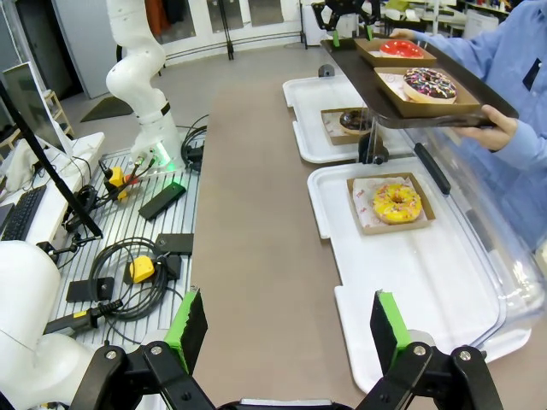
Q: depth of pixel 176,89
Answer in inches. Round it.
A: Around 135 in.
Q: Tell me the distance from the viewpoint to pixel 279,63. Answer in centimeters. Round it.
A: Roughly 361 cm from the viewpoint.
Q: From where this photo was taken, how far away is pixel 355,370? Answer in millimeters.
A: 367 mm from the camera.
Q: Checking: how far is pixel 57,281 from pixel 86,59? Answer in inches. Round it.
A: Close to 173 in.
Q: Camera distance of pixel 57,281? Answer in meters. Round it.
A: About 0.32 m.
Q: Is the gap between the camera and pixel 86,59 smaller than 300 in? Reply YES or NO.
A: YES
